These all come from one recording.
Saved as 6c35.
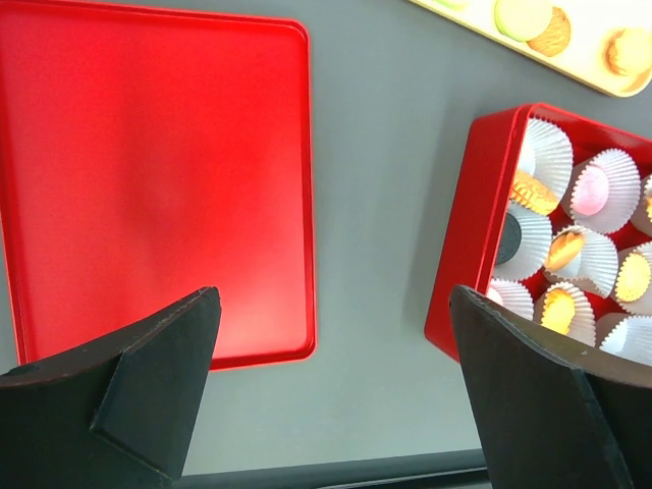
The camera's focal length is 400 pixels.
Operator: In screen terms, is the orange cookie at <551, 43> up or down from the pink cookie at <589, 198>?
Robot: Up.
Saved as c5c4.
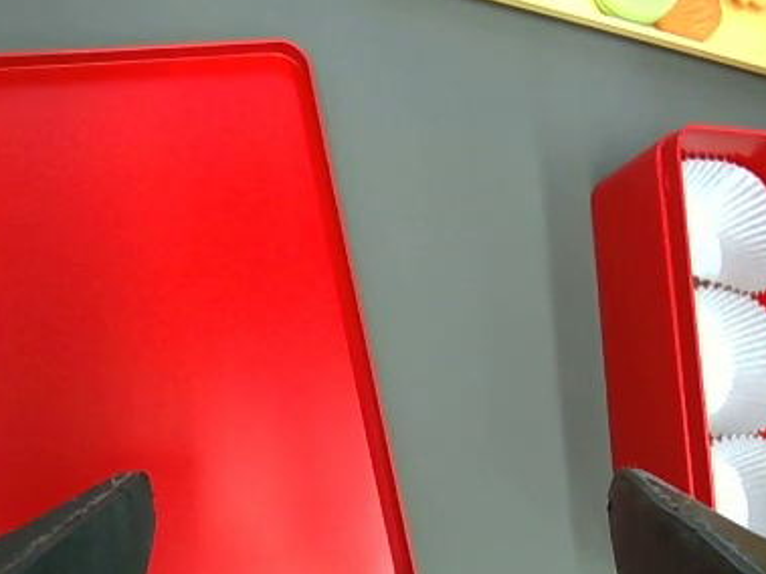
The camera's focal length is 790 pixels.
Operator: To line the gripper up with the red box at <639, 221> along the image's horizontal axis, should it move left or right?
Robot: Right.
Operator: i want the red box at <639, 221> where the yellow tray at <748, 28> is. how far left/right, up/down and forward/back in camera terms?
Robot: 0.085 meters to the right, then 0.120 meters up, then 0.074 meters forward.
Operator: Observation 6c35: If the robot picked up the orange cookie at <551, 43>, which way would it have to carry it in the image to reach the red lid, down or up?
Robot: Down.
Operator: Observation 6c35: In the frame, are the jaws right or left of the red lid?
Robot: Right.
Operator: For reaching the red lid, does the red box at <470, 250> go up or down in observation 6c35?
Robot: Up.
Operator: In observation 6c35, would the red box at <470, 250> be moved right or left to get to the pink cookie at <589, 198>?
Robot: Right.
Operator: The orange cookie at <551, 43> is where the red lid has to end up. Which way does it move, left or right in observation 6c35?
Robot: Right.
